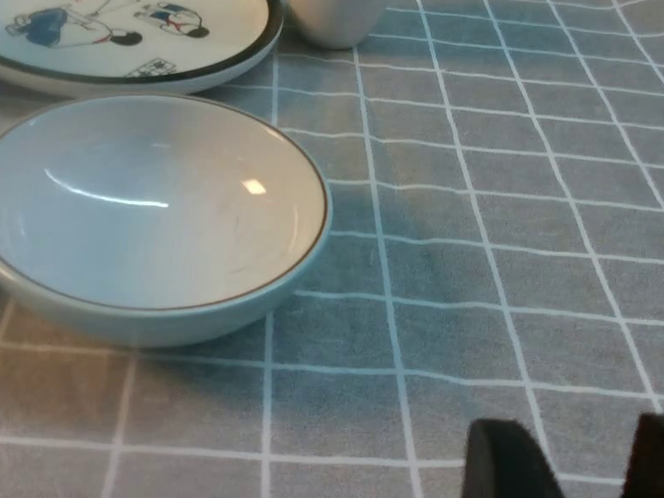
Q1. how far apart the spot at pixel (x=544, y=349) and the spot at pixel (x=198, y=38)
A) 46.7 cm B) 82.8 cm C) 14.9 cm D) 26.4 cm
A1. D

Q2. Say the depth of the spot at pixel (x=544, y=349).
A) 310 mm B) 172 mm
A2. A

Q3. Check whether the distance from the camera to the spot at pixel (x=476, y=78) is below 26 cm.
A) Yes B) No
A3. B

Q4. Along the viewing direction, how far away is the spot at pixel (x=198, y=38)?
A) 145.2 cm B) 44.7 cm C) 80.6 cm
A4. B

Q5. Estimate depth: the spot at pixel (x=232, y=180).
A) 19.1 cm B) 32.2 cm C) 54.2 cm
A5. B

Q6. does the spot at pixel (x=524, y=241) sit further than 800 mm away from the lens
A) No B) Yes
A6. A

